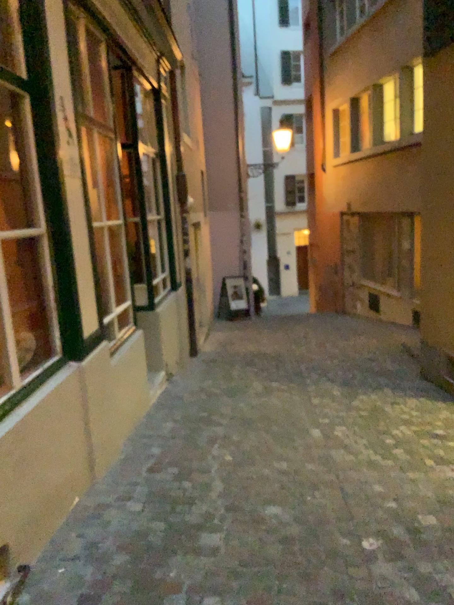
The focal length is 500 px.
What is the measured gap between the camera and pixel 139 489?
3002mm

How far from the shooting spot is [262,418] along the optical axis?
4.32m

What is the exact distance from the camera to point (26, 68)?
8.98ft

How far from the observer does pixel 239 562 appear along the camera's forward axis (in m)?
2.26

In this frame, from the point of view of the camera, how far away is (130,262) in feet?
15.8

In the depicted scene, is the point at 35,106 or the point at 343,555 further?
the point at 35,106

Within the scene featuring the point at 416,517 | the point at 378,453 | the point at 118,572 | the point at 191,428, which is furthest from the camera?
the point at 191,428

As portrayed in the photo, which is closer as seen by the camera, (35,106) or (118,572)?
(118,572)

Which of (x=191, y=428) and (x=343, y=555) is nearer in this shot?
(x=343, y=555)

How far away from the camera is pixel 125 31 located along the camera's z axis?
4453mm

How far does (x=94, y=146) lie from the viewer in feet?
11.7

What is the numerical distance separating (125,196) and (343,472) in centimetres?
298

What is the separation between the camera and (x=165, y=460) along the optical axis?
343 cm

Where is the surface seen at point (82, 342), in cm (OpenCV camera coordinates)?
(-91, 30, 321)

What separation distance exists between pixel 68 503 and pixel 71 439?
336mm

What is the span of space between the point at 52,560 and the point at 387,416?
2.99 m

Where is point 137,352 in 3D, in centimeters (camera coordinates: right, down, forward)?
(-80, 51, 456)

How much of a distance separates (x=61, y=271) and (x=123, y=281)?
1.63 meters

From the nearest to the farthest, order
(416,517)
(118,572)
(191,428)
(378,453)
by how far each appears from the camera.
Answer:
1. (118,572)
2. (416,517)
3. (378,453)
4. (191,428)

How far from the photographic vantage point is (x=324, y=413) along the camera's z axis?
4.44 metres

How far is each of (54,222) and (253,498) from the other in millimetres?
1961

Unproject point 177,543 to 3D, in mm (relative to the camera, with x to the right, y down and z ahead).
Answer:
(-233, 1189, 2422)

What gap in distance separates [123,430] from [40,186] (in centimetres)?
202
